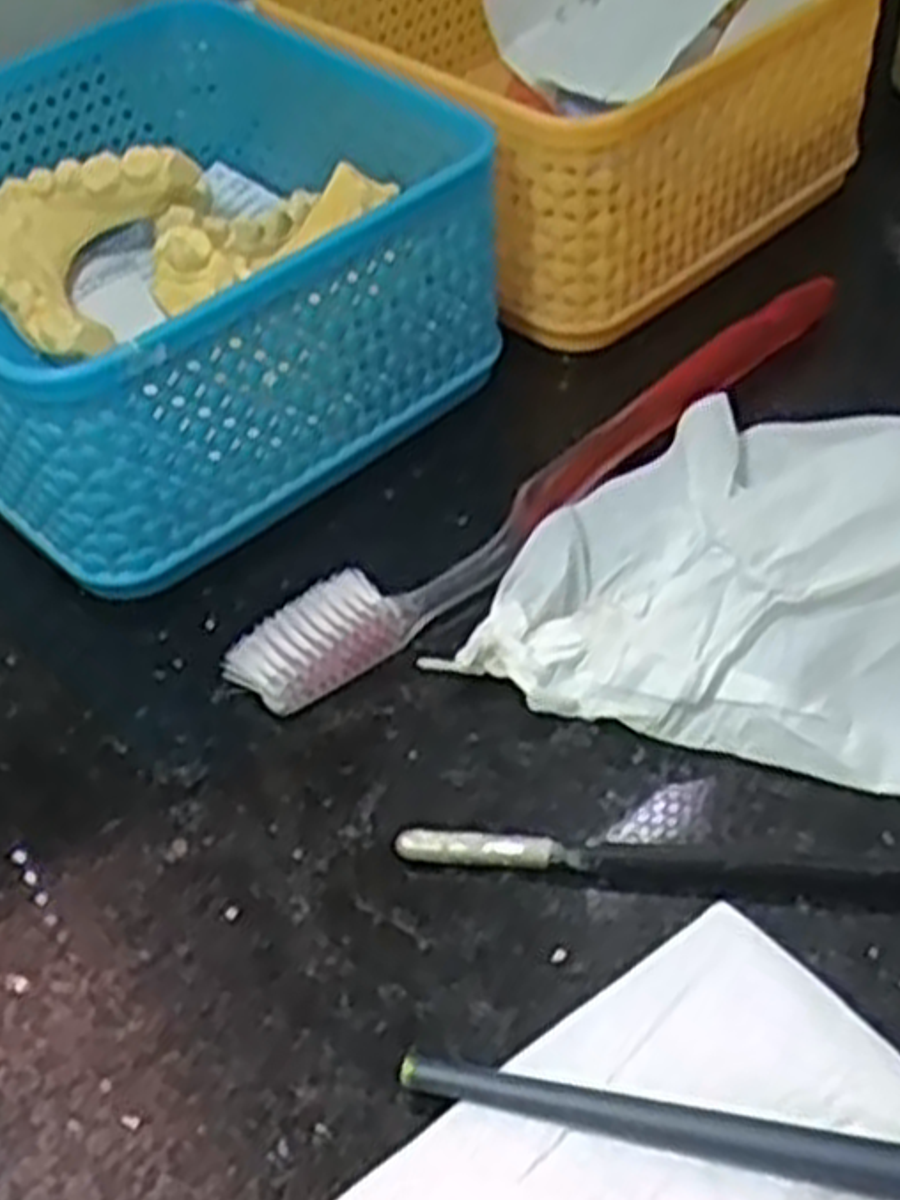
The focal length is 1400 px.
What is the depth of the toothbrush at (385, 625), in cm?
32.3
